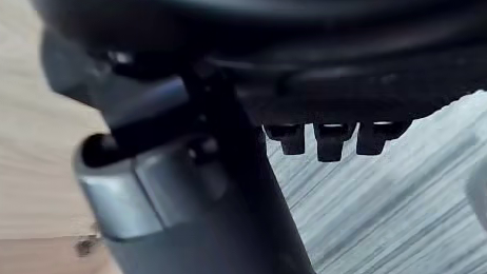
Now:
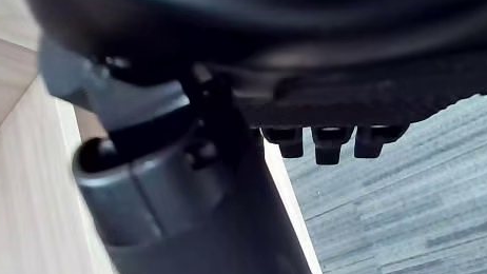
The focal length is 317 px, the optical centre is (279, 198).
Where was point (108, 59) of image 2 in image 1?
on the gripper
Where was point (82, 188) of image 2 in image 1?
on the gripper
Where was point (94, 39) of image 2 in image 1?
on the gripper
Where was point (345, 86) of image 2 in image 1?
on the gripper
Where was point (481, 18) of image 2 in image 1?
on the gripper
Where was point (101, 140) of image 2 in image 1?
on the gripper
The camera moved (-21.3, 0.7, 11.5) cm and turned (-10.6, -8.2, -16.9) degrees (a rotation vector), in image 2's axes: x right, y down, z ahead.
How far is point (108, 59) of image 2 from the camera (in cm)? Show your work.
Same point in image 1: it moves with the camera, so can't triangulate
Estimated depth ≈ 4.8 cm
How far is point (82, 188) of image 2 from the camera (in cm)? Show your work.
Same point in image 1: it moves with the camera, so can't triangulate
Estimated depth ≈ 5.1 cm
